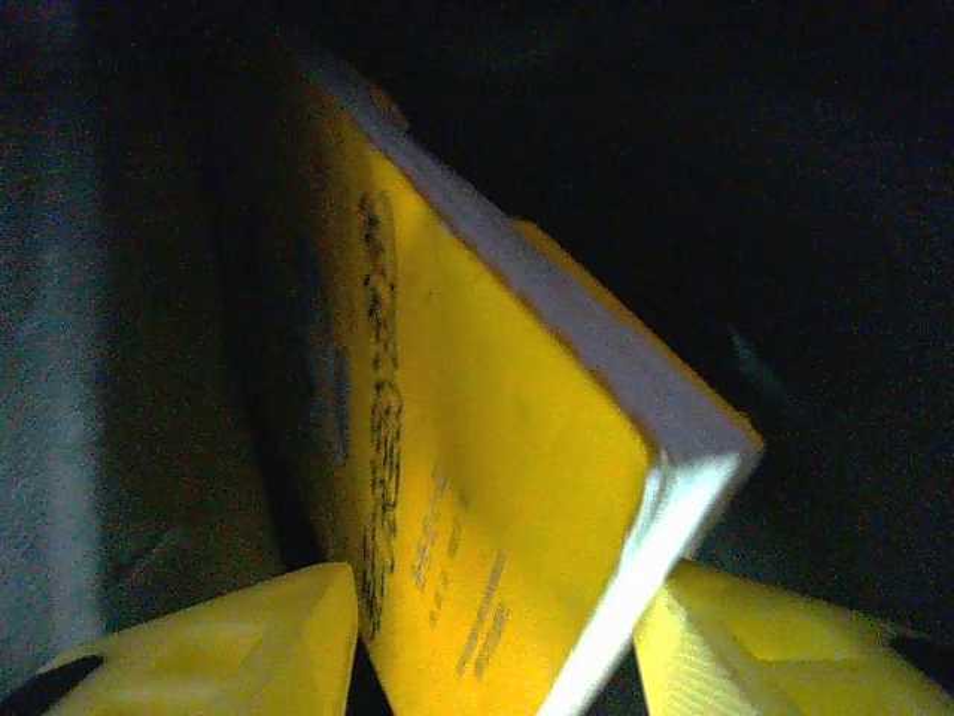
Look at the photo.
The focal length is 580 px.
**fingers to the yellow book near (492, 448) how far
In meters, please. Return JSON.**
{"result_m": 0.026}

